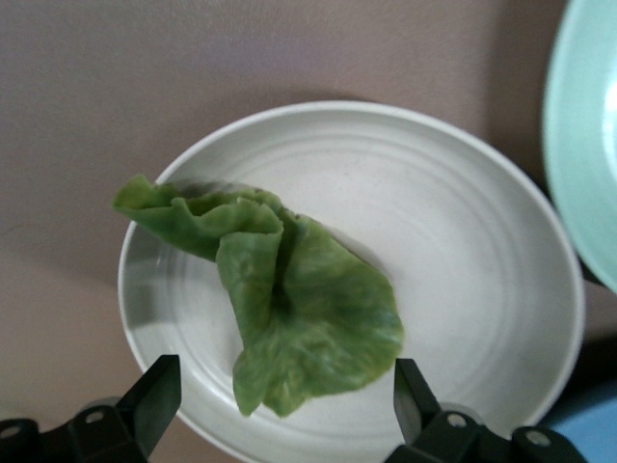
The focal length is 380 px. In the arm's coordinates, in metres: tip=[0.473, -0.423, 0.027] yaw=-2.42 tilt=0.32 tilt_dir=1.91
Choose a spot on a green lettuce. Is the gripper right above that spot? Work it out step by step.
Green lettuce: at (320, 327)
Spot straight below the gripper: (293, 356)
Gap right in the image ≈ 0.013 m
Gap up in the image ≈ 0.015 m
Image right, in the arm's axes = (cos(yaw), sin(yaw)) = (cos(-2.42), sin(-2.42)) = (-0.751, -0.661)
Image up, in the arm's axes = (-sin(yaw), cos(yaw)) = (0.661, -0.751)
Move = gap right × image right + gap up × image up = 0.013 × (-0.751, -0.661) + 0.015 × (0.661, -0.751) = (0.000, -0.020) m
New position = tip + move = (0.473, -0.423) + (0.000, -0.020) = (0.473, -0.443) m
Distance to move = √(0.000² + (-0.020)²) = 0.02000 m
Lined up (within 0.02 m)? 0.02000 ≥ 0.02, so no
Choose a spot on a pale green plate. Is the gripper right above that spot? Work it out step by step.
Pale green plate: at (581, 91)
Spot straight below the gripper: (293, 356)
Gap right in the image ≈ 0.101 m
Gap up in the image ≈ 0.116 m
Image right, in the arm's axes = (cos(yaw), sin(yaw)) = (cos(-2.42), sin(-2.42)) = (-0.751, -0.661)
Image up, in the arm's axes = (-sin(yaw), cos(yaw)) = (0.661, -0.751)
Move = gap right × image right + gap up × image up = 0.101 × (-0.751, -0.661) + 0.116 × (0.661, -0.751) = (0.001, -0.154) m
New position = tip + move = (0.473, -0.423) + (0.001, -0.154) = (0.474, -0.577) m
Distance to move = √(0.001² + (-0.154)²) = 0.154 m
Lined up (within 0.02 m)? 0.154 ≥ 0.02, so no
